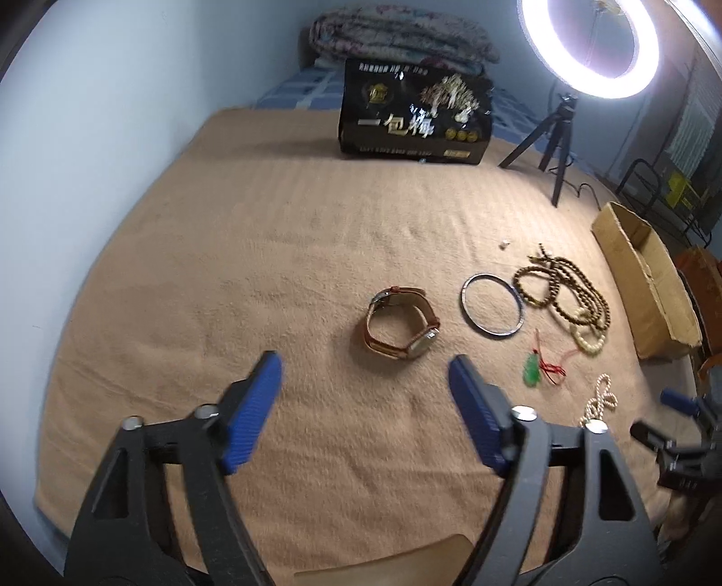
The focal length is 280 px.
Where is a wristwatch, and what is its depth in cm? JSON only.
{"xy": [395, 295], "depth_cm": 22.7}
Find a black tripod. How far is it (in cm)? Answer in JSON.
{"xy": [562, 116], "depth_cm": 30.7}
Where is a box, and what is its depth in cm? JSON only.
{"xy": [402, 111], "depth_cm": 33.4}
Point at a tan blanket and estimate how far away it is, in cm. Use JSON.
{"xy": [264, 240], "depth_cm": 27.0}
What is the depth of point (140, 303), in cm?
21.2
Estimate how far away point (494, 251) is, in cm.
29.0
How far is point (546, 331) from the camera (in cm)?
23.3
